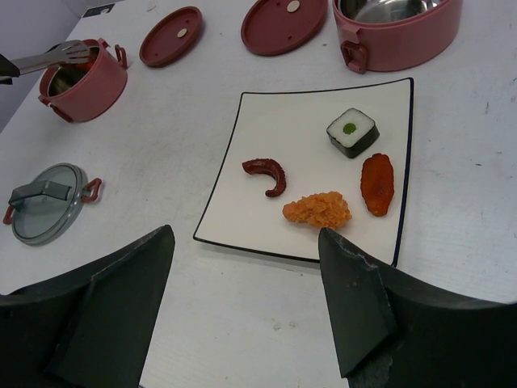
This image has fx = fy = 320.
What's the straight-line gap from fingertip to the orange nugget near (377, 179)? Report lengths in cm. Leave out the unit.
20.0
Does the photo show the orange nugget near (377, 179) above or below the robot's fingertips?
above
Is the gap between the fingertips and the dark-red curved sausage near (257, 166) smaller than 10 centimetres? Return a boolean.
false
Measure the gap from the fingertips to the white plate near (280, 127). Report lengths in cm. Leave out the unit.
28.0
